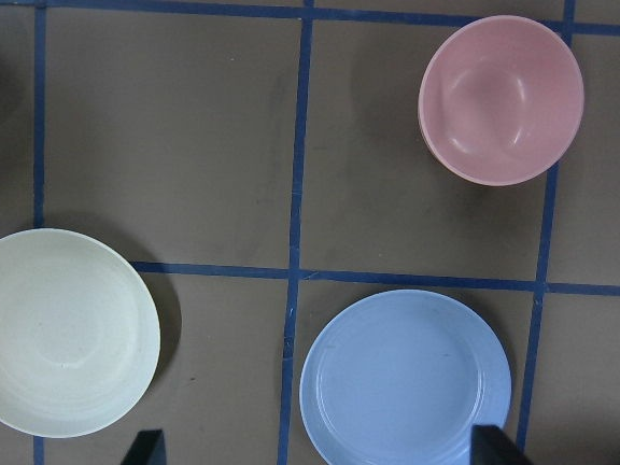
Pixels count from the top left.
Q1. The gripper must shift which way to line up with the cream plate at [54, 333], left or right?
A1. Left

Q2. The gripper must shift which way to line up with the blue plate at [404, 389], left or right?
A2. Right

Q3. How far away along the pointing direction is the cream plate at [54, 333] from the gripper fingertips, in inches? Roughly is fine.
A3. About 12 in

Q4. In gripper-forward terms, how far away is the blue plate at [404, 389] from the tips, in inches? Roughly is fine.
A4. About 13 in

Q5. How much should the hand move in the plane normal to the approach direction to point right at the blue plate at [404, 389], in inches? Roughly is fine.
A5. Right 4 in / down 4 in

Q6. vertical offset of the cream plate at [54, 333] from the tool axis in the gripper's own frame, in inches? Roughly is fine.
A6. Down 2 in

